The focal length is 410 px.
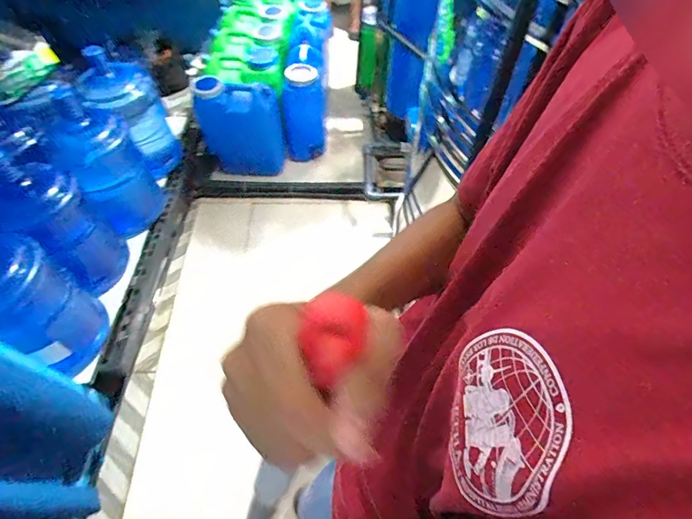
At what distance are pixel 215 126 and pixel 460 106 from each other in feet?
3.642

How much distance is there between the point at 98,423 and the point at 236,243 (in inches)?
30.50

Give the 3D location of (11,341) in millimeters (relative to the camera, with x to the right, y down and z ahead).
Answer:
(-768, 187, 931)

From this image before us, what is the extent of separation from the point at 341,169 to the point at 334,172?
0.036 metres

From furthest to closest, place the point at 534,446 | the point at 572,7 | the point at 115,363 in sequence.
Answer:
the point at 115,363
the point at 572,7
the point at 534,446

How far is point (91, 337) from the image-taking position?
3.773 feet

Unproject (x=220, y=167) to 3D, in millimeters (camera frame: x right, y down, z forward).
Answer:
(-561, -410, 1809)

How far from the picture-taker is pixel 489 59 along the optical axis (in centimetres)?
68.4

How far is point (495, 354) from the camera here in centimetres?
18.9

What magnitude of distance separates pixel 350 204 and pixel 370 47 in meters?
0.715

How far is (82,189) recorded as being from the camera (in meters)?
1.161

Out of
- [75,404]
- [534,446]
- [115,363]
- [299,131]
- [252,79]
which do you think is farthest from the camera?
[299,131]

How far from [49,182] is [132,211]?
1.101ft

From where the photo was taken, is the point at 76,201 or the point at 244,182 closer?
the point at 76,201

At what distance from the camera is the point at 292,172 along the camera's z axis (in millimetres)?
1912

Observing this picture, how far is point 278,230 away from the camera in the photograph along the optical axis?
5.563ft

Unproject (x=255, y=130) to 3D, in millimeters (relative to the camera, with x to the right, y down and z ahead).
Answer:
(-378, -538, 1686)

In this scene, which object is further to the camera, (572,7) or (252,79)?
(252,79)

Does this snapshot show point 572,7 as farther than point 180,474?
No

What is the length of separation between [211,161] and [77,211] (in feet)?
2.466

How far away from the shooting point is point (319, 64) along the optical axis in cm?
177.2

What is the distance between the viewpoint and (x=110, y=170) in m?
1.261

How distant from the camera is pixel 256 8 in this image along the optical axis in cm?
181.3
